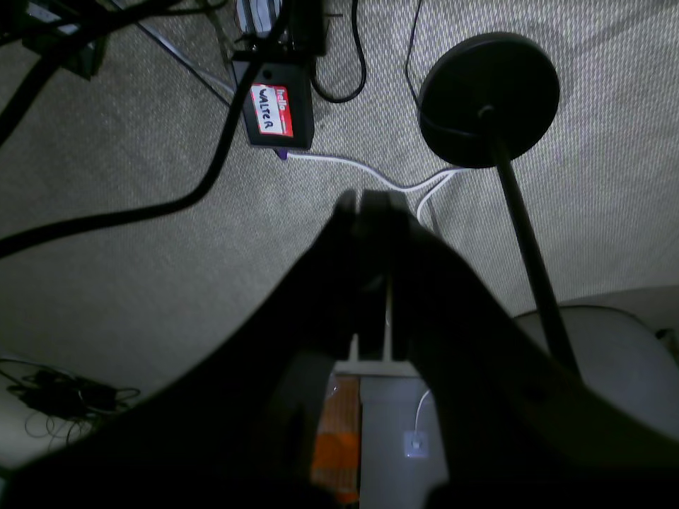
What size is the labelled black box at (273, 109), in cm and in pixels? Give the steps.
Physical size ≈ 13.3 cm
Edge pixels: (273, 56), (273, 148)
Apparent size = 148 - 56 = 92 px
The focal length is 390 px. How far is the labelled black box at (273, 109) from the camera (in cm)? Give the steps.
Distance from the camera = focal length · physical size / apparent size = 390 · 13.3 / 92 = 56.4 cm
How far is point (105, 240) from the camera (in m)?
0.889
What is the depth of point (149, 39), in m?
0.553
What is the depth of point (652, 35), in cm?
55.2
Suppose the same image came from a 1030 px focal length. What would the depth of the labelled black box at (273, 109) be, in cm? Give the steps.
Distance from the camera = focal length · physical size / apparent size = 1030 · 13.3 / 92 = 148.9 cm
